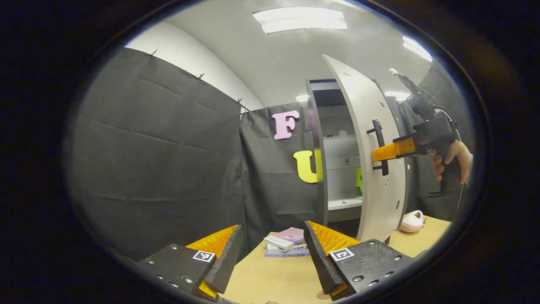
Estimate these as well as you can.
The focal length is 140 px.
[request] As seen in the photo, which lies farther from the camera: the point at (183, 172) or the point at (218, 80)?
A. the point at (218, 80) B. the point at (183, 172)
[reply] A. the point at (218, 80)
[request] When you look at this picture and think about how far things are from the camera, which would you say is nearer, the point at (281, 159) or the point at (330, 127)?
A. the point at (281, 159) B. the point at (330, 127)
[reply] B. the point at (330, 127)
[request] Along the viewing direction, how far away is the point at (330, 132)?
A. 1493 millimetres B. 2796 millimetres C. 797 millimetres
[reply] C. 797 millimetres
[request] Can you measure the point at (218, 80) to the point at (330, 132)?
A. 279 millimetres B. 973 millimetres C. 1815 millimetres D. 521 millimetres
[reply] C. 1815 millimetres
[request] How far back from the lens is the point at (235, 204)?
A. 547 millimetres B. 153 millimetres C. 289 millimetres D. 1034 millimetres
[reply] D. 1034 millimetres
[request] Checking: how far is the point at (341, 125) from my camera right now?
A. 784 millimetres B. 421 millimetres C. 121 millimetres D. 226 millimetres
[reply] A. 784 millimetres
